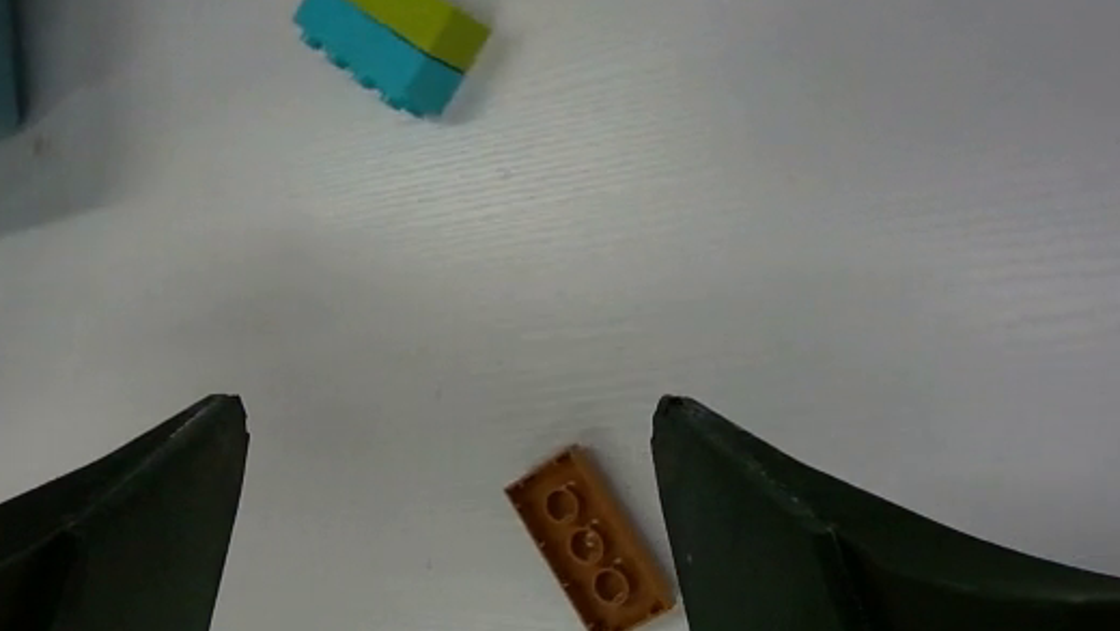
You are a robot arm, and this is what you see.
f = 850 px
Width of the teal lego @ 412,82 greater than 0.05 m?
No
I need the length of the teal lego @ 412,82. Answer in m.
0.069 m
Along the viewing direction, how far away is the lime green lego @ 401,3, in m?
0.310 m
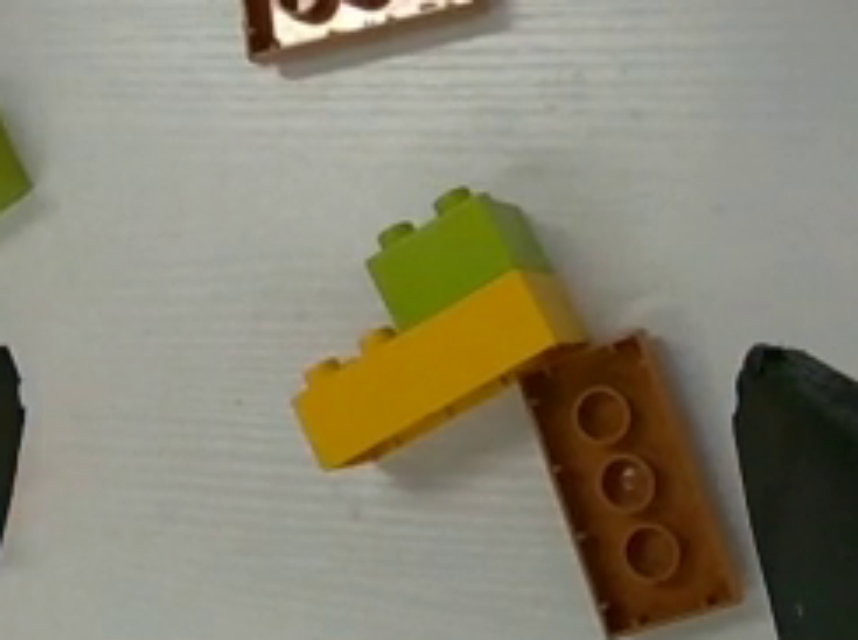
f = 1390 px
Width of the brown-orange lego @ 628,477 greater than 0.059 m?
No
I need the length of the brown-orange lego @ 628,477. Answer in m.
0.062 m
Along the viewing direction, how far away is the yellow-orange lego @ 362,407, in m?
0.313 m
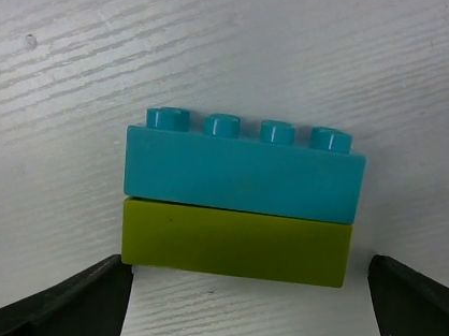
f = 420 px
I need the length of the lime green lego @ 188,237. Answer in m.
0.064 m
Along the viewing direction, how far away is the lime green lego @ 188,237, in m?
0.120 m
